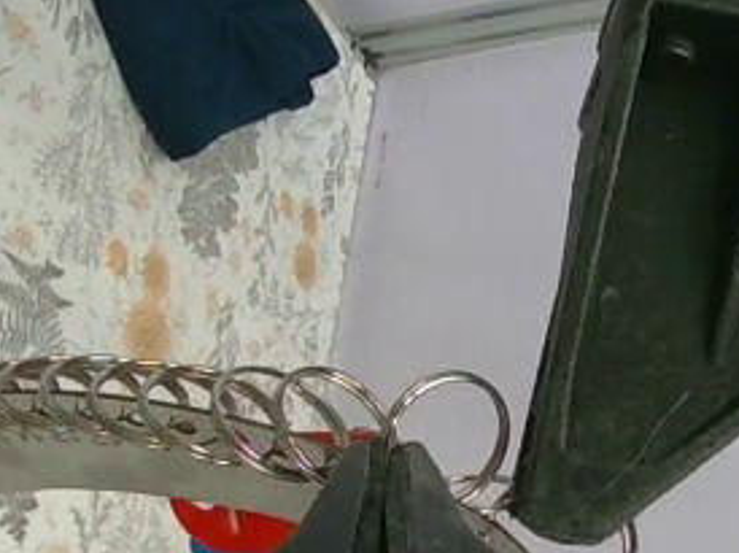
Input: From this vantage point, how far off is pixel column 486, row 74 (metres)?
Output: Somewhere near 1.014 m.
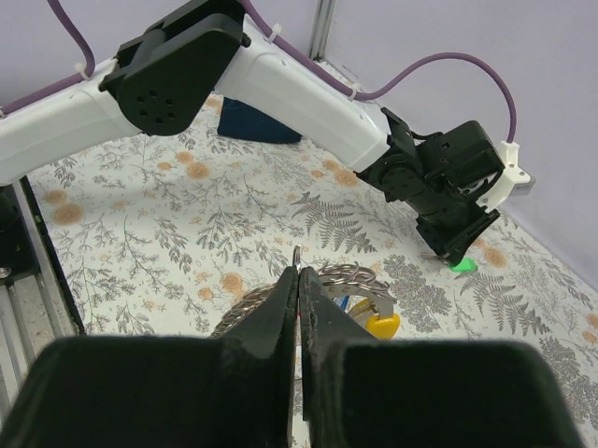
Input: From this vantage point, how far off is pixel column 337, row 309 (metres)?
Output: Somewhere near 0.098 m.
